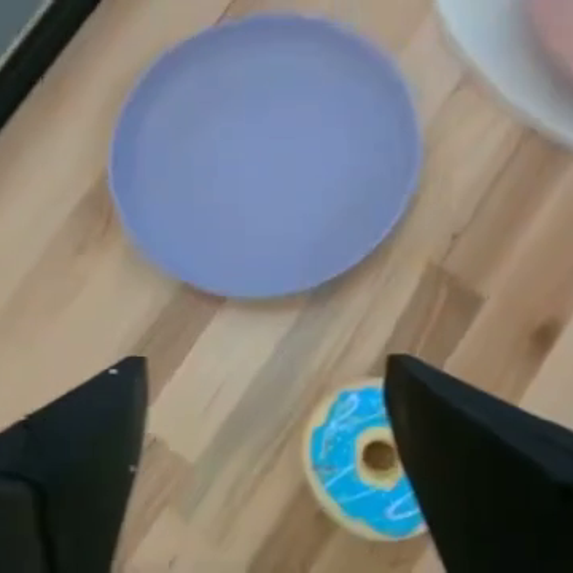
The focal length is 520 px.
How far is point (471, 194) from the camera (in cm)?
31.9
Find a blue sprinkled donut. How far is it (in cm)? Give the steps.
Position in the image: (358, 483)
Opposite edges: (333, 395), (378, 539)
Size in pixels = sqrt((378 - 333)**2 + (539 - 395)**2) = 151 px
Physical size ~ 7.7 cm
Depth = focal length * physical size / size in pixels = 520 * 7.7 / 151 = 26.5 cm
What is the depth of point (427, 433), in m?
0.087
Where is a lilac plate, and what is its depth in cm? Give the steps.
Position in the image: (268, 150)
Opposite edges: (113, 195), (415, 119)
Size in pixels = sqrt((415 - 113)**2 + (195 - 119)**2) = 311 px
Physical size ~ 19.5 cm
Depth = focal length * physical size / size in pixels = 520 * 19.5 / 311 = 32.6 cm
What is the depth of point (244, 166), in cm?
34.5
